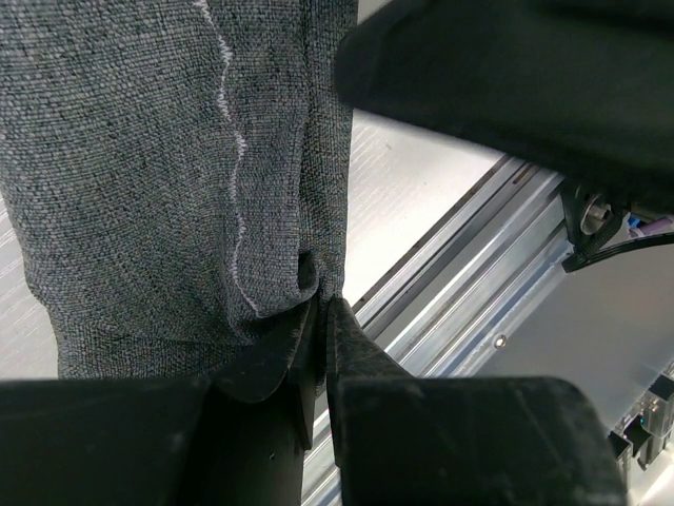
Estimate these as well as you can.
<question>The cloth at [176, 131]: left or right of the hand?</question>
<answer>left</answer>
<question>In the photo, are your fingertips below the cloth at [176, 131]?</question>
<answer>yes</answer>
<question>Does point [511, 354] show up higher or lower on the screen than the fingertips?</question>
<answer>lower</answer>
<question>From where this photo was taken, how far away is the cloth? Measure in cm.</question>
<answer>10.5 cm</answer>
